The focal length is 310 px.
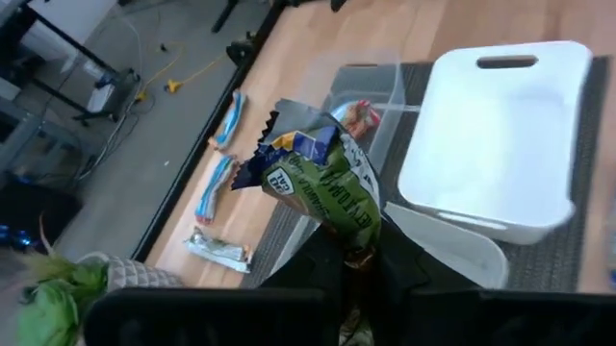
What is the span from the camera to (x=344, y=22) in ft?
2.040

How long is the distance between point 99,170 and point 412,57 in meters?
3.178

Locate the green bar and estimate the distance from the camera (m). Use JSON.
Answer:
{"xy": [358, 247], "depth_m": 0.082}

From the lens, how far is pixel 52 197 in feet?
8.303

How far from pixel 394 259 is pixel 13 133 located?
139.19 inches

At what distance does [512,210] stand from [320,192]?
303mm

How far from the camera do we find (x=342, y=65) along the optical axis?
1.849ft

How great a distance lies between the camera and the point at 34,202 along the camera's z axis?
2428mm

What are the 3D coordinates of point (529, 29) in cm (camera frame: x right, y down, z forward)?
(30.3, -20.2, 42.6)

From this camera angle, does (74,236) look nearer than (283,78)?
No

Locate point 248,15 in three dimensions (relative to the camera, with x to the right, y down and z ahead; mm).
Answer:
(-592, -1530, 2965)

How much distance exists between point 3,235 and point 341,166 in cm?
320.7

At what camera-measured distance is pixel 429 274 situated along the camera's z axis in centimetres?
6.5

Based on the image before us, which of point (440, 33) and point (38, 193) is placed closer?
point (440, 33)

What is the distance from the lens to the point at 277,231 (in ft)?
1.498

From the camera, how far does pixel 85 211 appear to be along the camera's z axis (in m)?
2.630

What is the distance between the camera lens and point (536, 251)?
304mm
